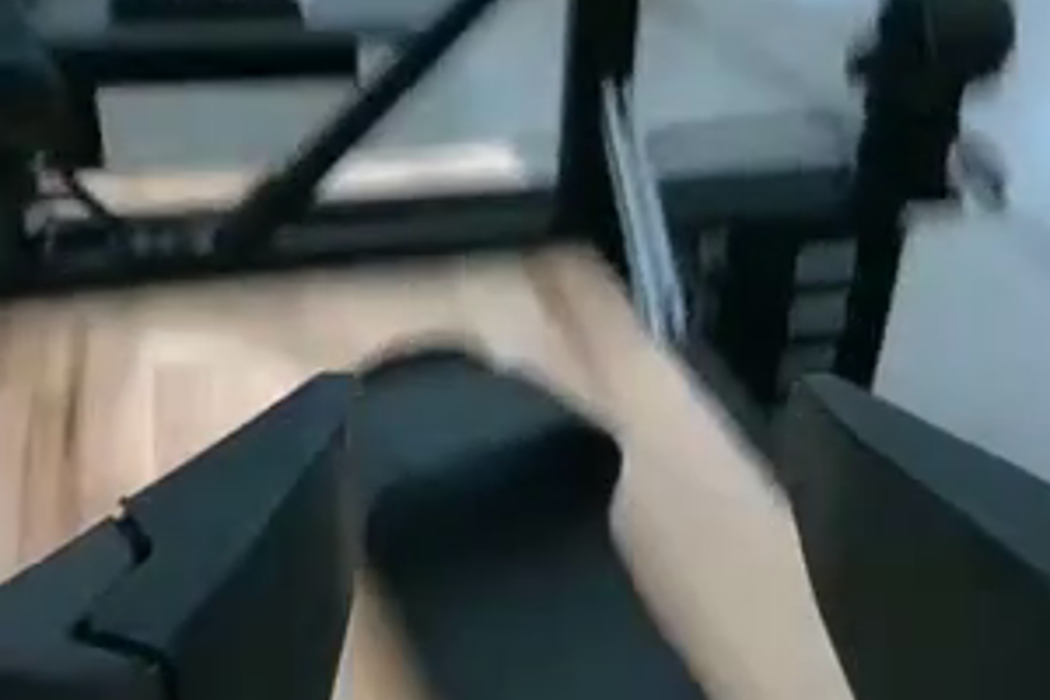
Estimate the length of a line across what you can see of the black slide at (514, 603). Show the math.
Actual span ≈ 8.7 cm
Opposite edges: (408, 642), (625, 564)
Span in pixels = √((625 − 408)² + (642 − 564)²) = 231 px
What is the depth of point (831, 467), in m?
0.09
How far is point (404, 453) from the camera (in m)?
0.45
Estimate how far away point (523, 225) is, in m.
0.73
